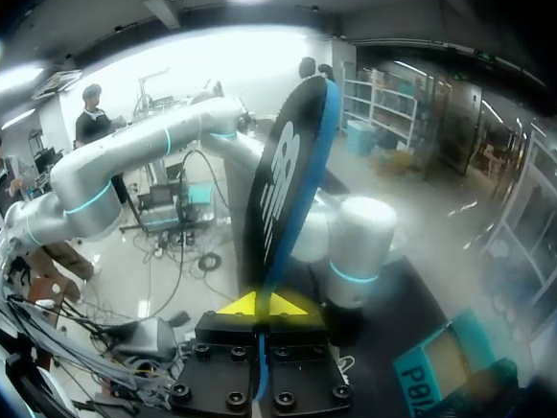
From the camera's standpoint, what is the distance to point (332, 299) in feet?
1.108

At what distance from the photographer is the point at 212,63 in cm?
310.0

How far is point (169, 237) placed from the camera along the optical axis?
1.840 m

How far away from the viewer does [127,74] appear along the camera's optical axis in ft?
7.893

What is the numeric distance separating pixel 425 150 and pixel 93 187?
4064 mm

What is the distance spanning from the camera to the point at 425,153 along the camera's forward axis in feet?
9.355

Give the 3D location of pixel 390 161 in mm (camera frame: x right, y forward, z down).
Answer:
(1828, 2868, -784)

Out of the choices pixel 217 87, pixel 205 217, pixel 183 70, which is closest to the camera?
pixel 217 87

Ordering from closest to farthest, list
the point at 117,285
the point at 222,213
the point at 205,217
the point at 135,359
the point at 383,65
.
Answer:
1. the point at 135,359
2. the point at 117,285
3. the point at 205,217
4. the point at 222,213
5. the point at 383,65

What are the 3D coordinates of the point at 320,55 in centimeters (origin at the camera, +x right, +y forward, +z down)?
(107.4, 374.9, -369.3)

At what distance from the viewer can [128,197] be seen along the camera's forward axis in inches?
68.54

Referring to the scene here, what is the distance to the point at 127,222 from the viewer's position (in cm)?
198.0

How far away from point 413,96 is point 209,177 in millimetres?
3546

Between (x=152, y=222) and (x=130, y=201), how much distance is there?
365mm

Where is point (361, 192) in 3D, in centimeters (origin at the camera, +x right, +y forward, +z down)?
(116.3, 265.1, -24.1)

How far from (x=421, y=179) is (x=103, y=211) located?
3990 mm

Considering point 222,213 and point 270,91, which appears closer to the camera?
point 222,213

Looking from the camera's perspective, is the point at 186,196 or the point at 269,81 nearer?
the point at 186,196

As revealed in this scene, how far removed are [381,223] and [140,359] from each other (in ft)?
4.225

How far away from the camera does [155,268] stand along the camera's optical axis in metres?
1.539

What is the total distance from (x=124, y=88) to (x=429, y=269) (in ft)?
17.842

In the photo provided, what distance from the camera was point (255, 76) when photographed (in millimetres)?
3585

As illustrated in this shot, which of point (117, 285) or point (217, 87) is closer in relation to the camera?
point (217, 87)
